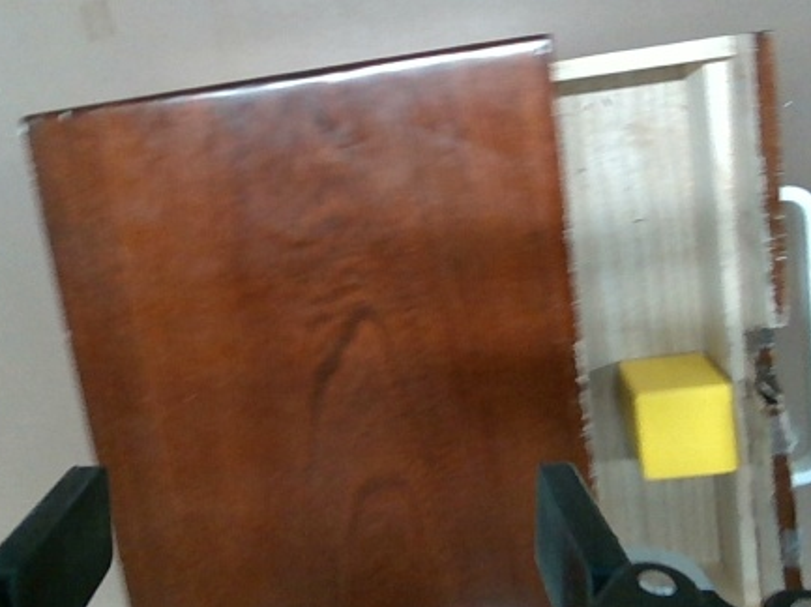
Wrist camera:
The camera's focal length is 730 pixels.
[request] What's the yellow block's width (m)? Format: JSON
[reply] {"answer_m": 0.052}
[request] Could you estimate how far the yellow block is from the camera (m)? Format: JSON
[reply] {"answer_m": 0.374}
